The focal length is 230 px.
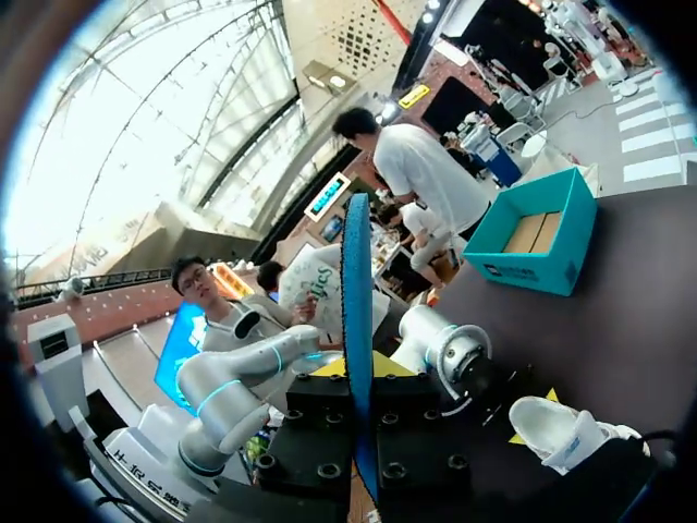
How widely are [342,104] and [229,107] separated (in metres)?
3.19

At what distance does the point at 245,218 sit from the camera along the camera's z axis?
21.527 ft

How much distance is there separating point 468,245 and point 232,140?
6208 millimetres

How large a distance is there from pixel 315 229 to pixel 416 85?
5567mm

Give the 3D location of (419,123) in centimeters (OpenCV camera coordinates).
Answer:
(152.0, -397.0, 527.9)

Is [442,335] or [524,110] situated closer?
[442,335]

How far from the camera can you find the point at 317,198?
7411 mm

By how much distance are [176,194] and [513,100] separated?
7.30m

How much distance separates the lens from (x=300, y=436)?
0.197 ft

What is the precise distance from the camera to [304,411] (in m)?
0.07

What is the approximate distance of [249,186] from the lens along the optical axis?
19.756ft

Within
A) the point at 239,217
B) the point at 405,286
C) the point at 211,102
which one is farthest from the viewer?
the point at 239,217

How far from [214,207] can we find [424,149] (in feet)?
20.67

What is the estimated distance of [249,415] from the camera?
1.001 ft

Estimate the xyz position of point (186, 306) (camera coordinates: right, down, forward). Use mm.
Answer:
(-1138, 247, 1131)

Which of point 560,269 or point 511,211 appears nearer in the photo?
point 560,269

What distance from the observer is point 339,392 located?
2.97 inches

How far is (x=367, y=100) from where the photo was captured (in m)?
5.32

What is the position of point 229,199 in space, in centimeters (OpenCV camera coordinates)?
(-391.6, -197.3, 560.6)

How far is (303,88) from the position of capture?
195.14 inches

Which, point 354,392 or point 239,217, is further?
point 239,217

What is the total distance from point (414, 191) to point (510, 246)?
0.65 metres

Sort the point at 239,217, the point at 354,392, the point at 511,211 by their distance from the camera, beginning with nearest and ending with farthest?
1. the point at 354,392
2. the point at 511,211
3. the point at 239,217
